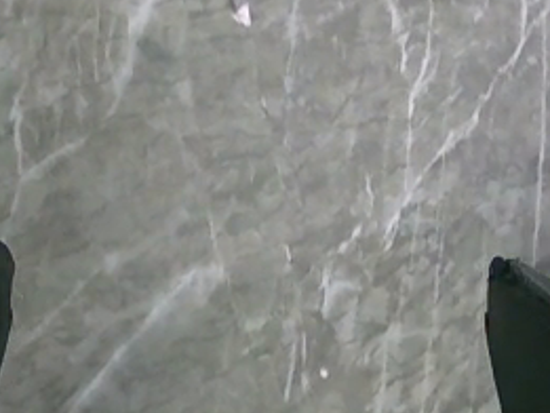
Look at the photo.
[INFO] further back: the spot at [277, 15] or the spot at [51, 123]: the spot at [277, 15]
[INFO] the spot at [452, 306] observed depth: 16.4 inches
[INFO] the spot at [538, 333] to the spot at [51, 123] straight line: 8.6 inches
[INFO] closer to camera (the spot at [464, 279] vs the spot at [538, 333]): the spot at [538, 333]
[INFO] nearer of the spot at [62, 357] and the spot at [325, 270]: the spot at [62, 357]
